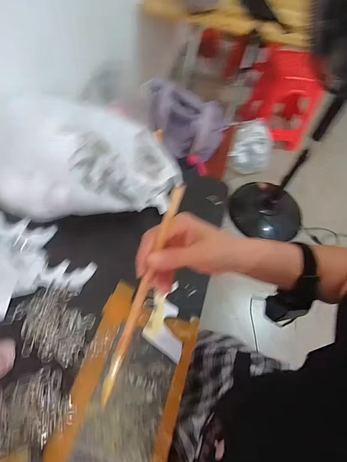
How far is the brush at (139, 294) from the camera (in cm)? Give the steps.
Edge pixels: (181, 184), (102, 404)
True span across the view ≈ 25.7 cm
Apparent span = √((181 − 102)² + (404 − 184)²) = 234 px
Focal length ≈ 270 px
Depth = focal length × true span ÷ apparent span = 270 × 25.7 ÷ 234 = 29.7 cm
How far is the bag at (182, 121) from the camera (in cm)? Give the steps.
Edge pixels: (177, 84), (178, 159)
True span across the view ≈ 26.3 cm
Apparent span = √((178 − 177)² + (159 − 84)²) = 75 px
Depth = focal length × true span ÷ apparent span = 270 × 26.3 ÷ 75 = 94.7 cm
